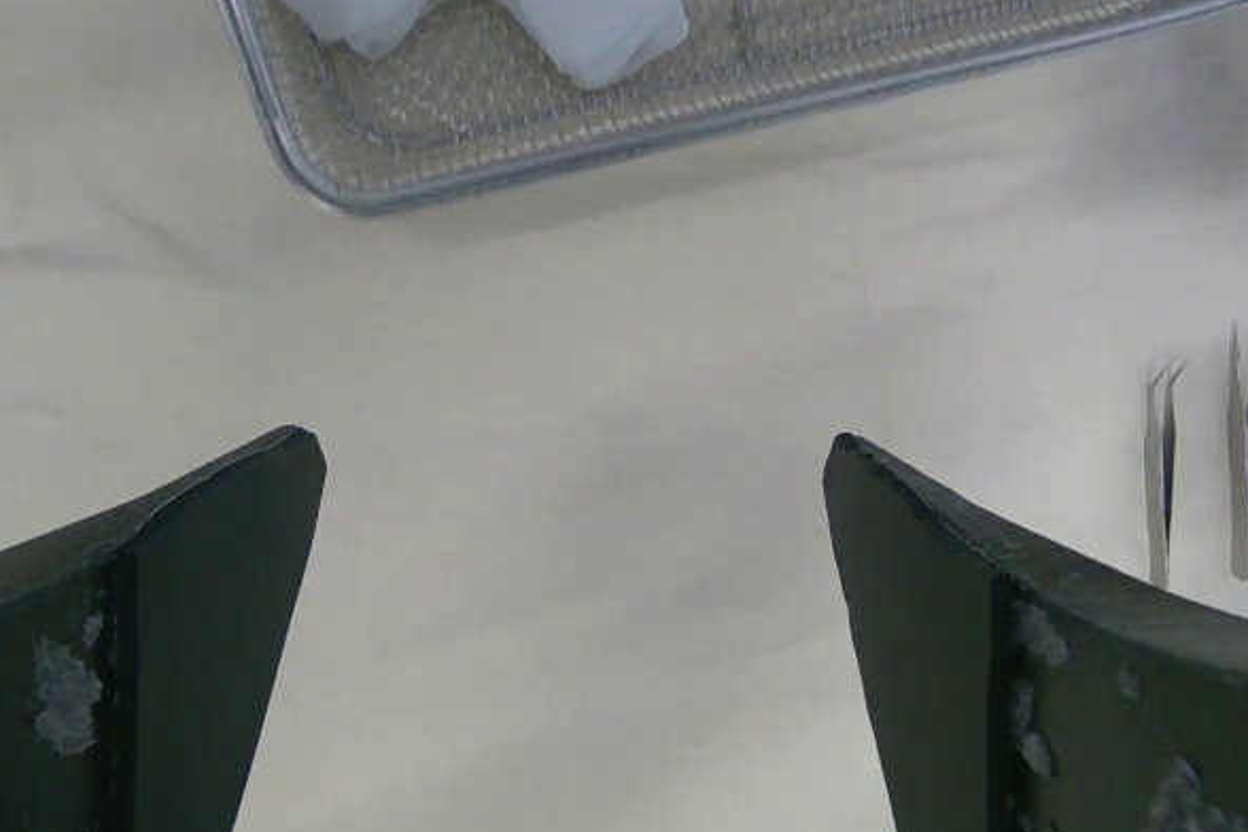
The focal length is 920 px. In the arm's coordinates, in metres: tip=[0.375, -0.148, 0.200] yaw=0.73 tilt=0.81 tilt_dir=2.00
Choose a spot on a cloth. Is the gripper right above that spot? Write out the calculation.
Cloth: at (37, 293)
Where the gripper would land: (437, 326)
Offset right in the picture: about -0.125 m
Offset up in the picture: about 0.013 m
Picture right, in the arm's axes = (cos(yaw), sin(yaw)) = (cos(0.73), sin(0.73)) = (0.745, 0.667)
Picture up, in the arm's axes = (-sin(yaw), cos(yaw)) = (-0.667, 0.745)
Move = offset right * picture right + offset up * picture up = -0.125 * (0.745, 0.667) + 0.013 * (-0.667, 0.745) = (-0.102, -0.074) m
Target = tip + move = (0.375, -0.148) + (-0.102, -0.074) = (0.273, -0.222) m
Distance to move = sqrt((-0.102)^2 + (-0.074)^2) = 0.126 m
Lined up (within 0.02 m)? 0.126 >= 0.02, so no
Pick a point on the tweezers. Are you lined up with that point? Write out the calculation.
Tweezers: at (1162, 408)
Where the gripper would land: (437, 326)
Offset right in the picture: about 0.330 m
Offset up in the picture: about -0.045 m
Picture right, in the arm's axes = (cos(yaw), sin(yaw)) = (cos(0.73), sin(0.73)) = (0.745, 0.667)
Picture up, in the arm's axes = (-sin(yaw), cos(yaw)) = (-0.667, 0.745)
Move = offset right * picture right + offset up * picture up = 0.330 * (0.745, 0.667) + (-0.045) * (-0.667, 0.745) = (0.276, 0.187) m
Target = tip + move = (0.375, -0.148) + (0.276, 0.187) = (0.651, 0.039) m
Distance to move = sqrt(0.276^2 + 0.187^2) = 0.333 m
Lined up (within 0.02 m)? 0.333 >= 0.02, so no
